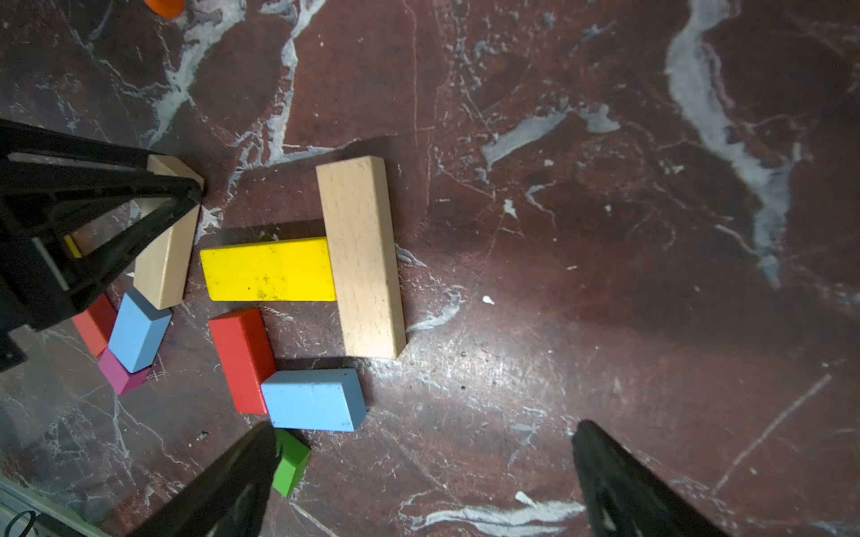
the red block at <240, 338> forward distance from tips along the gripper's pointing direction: 0.080 meters
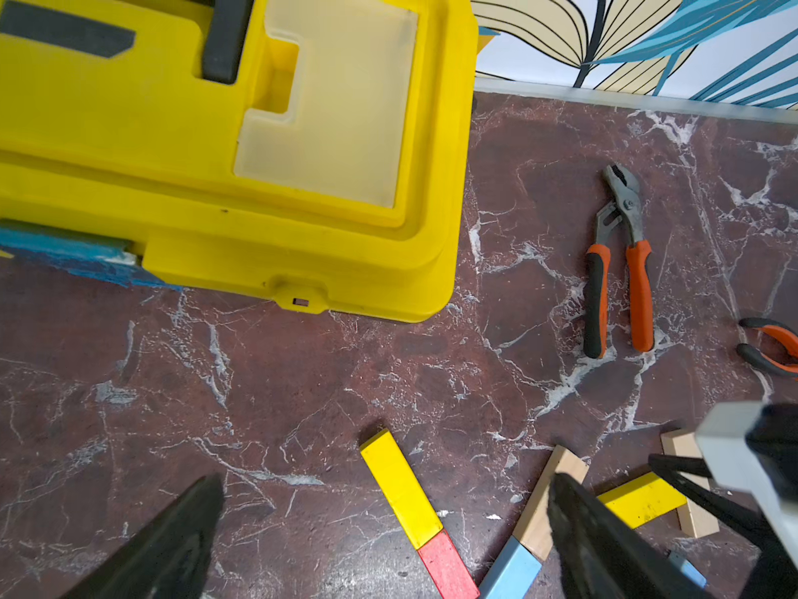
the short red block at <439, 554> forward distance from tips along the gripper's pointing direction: 0.100 meters
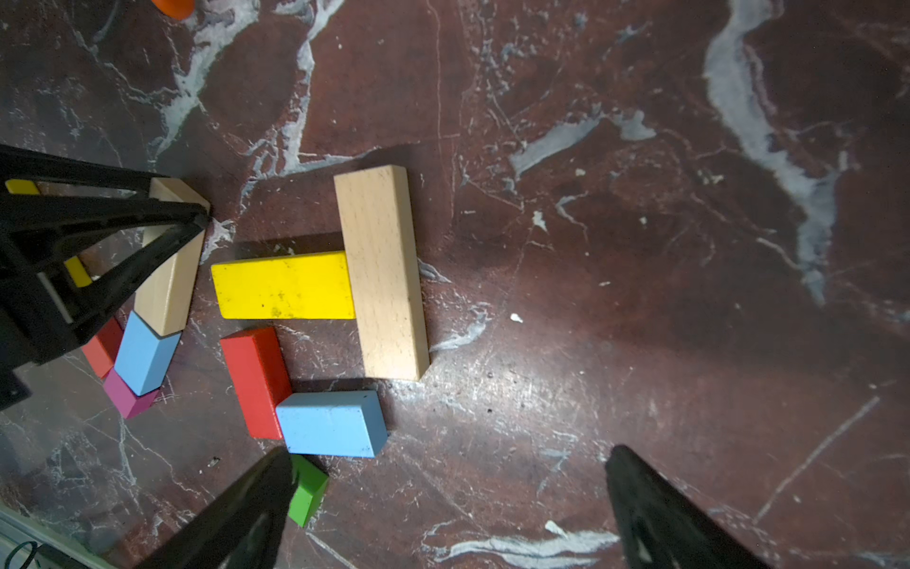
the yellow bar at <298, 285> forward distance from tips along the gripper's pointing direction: 0.079 meters
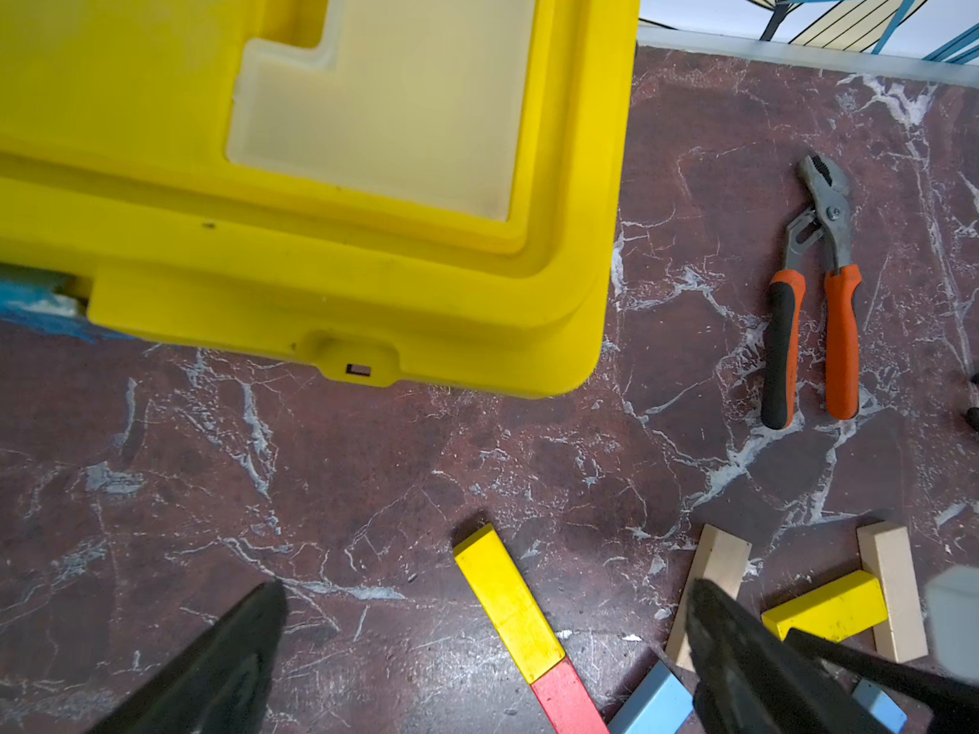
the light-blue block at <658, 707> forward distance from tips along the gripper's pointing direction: 0.085 meters
